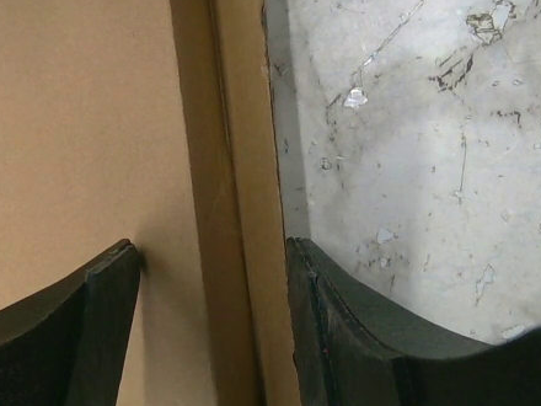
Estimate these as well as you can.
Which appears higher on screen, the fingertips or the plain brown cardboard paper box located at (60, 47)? the plain brown cardboard paper box located at (60, 47)
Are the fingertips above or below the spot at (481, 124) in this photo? below
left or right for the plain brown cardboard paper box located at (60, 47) left
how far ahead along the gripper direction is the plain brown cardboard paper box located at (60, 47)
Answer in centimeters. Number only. 5.5
